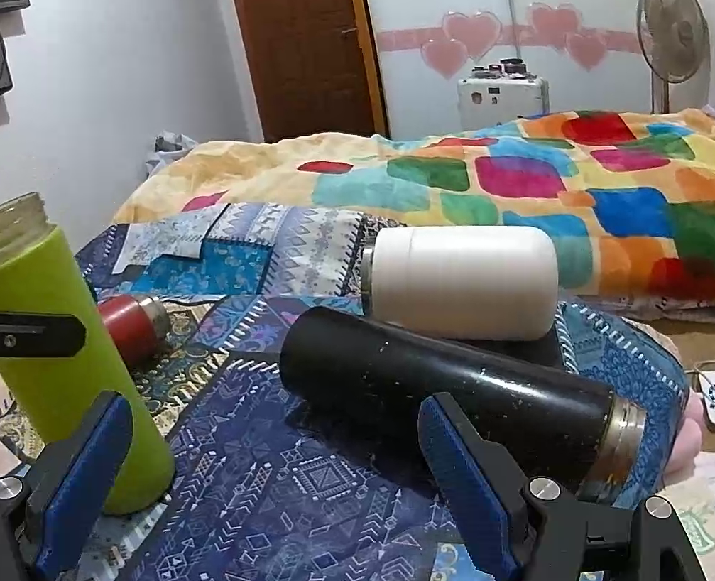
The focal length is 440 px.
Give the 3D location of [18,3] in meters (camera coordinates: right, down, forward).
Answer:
(-1.078, -0.997, 0.905)

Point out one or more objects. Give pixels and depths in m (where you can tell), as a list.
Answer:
- patterned cloth [286, 499]: 0.214 m
- black flask [498, 397]: 0.192 m
- green cup [86, 395]

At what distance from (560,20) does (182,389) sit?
213.4cm

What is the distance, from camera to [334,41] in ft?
7.781

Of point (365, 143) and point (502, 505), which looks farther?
point (365, 143)

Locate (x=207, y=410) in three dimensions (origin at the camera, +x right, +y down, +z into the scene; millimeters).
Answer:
(-102, 84, 284)

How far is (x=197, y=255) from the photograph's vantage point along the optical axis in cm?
62.7

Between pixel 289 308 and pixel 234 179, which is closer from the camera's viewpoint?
pixel 289 308

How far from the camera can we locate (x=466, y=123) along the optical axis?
5.369ft

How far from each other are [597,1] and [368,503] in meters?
2.230

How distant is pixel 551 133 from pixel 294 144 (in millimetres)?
619

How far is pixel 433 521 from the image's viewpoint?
19.7cm

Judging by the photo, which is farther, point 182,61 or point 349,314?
point 182,61

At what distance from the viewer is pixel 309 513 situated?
0.207m

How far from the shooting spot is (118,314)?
317 millimetres

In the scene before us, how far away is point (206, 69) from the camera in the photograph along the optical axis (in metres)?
2.246

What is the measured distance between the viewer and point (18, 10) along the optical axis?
97.1 cm

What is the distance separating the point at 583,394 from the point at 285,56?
2810mm
